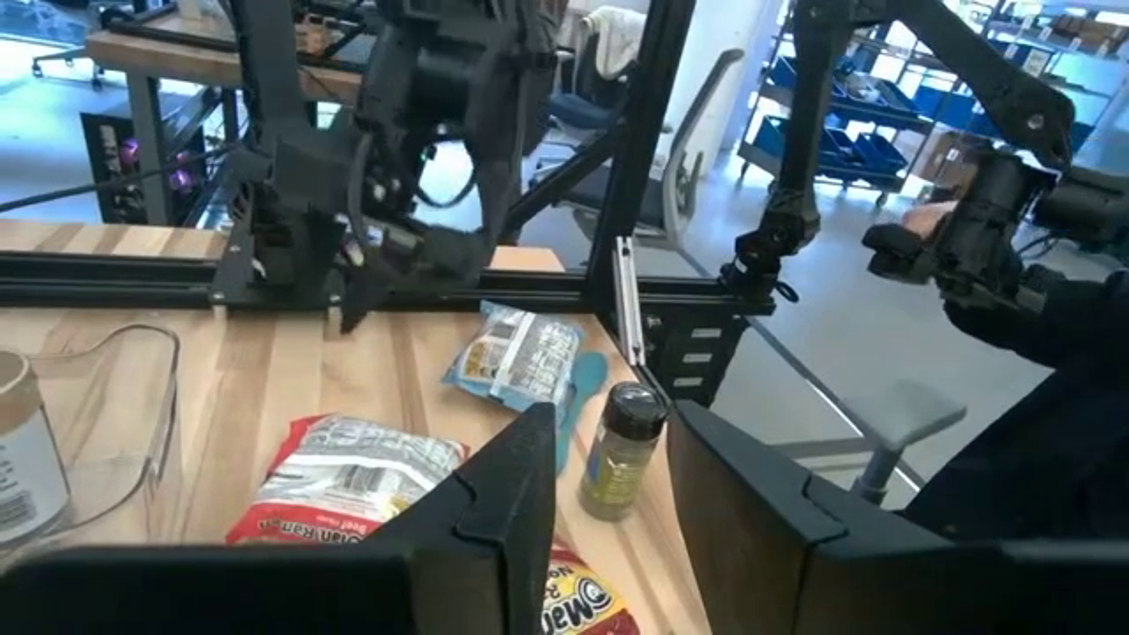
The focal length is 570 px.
The spice bottle seen at (632, 417) has a width of 42 millimetres.
The span of the spice bottle seen at (632, 417) along its longest direction is 110 millimetres.
Between the packet seen at (512, 367) and the spice bottle seen at (632, 417), the one more in the foreground is the spice bottle.
